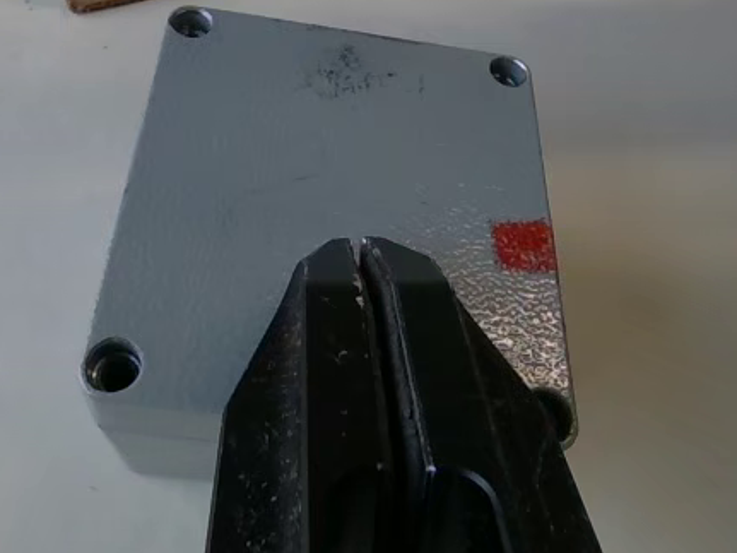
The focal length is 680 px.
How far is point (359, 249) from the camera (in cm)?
10.3
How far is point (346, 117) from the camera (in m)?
0.123
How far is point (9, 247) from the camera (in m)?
0.159
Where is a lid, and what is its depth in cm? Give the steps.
Position in the image: (327, 166)
Endpoints: (110, 253), (546, 198)
Size in pixels = √((546 − 110)² + (253 − 198)²) = 439 px
Physical size ≈ 7.5 cm
Distance from the camera = focal length × physical size / size in pixels = 680 × 7.5 / 439 = 11.6 cm
